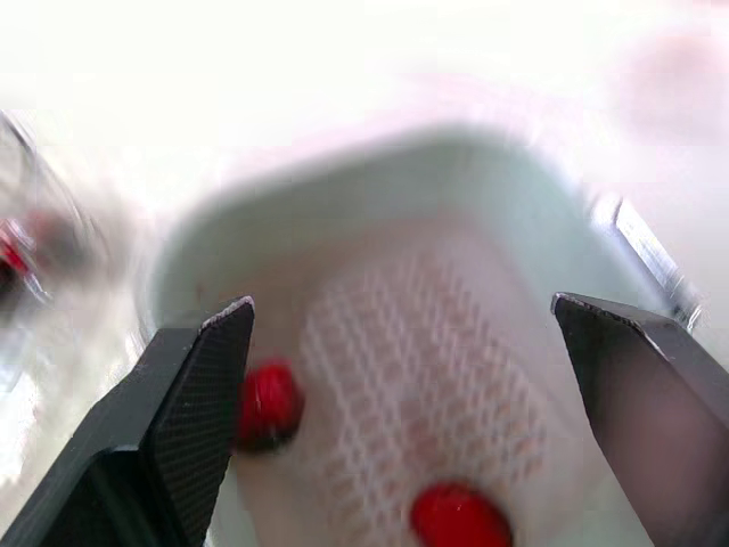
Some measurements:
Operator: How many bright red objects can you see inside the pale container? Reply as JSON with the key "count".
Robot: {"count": 2}
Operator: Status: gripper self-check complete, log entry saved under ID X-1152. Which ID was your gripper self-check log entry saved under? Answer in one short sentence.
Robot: The log entry was saved under ID X-1152.
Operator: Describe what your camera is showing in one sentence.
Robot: Two black gripper fingers reach over a pale, rounded container with a grid-patterned base and shiny red objects inside, with a clear glass-like item off to the left on a bright, blurry surface.
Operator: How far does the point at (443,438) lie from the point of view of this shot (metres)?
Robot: 0.172
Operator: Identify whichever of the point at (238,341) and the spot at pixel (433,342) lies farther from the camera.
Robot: spot at pixel (433,342)
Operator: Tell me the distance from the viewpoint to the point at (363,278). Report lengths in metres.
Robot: 0.195
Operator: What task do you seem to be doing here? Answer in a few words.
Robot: Picking up or placing small items
